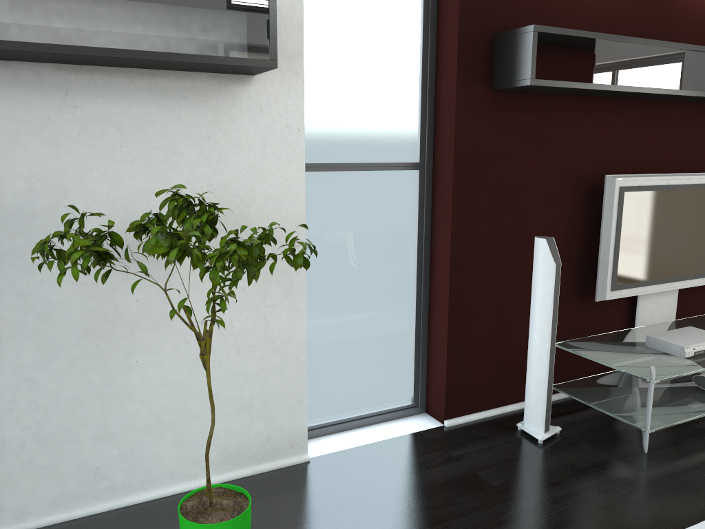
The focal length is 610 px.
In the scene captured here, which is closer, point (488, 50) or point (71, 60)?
point (71, 60)

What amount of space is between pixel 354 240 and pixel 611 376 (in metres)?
2.08

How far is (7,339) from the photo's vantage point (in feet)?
8.33

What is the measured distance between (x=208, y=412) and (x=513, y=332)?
76.3 inches

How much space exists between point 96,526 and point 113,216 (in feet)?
4.51

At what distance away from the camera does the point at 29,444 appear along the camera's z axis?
104 inches

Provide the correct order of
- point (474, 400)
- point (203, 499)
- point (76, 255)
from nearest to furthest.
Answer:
point (76, 255) → point (203, 499) → point (474, 400)

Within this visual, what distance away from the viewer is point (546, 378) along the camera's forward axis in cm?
349

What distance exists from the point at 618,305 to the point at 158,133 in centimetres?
326

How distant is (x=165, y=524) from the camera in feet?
8.94

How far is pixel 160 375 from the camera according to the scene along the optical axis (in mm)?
2860

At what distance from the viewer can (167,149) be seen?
2.70 metres

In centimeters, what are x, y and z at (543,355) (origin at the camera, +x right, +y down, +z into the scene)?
(109, 52, 347)

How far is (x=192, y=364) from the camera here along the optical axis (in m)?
2.92

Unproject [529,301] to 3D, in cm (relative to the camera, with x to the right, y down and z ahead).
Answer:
(112, 23, 387)

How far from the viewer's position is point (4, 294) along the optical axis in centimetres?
251

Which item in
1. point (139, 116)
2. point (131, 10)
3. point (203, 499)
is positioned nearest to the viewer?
point (131, 10)

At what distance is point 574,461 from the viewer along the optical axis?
3288 mm

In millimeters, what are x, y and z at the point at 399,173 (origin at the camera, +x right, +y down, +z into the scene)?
(272, -526, 3519)

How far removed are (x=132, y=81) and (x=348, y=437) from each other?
2.22 metres

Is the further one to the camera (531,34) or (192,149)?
(531,34)

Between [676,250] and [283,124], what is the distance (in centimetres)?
287

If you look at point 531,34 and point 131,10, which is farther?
point 531,34
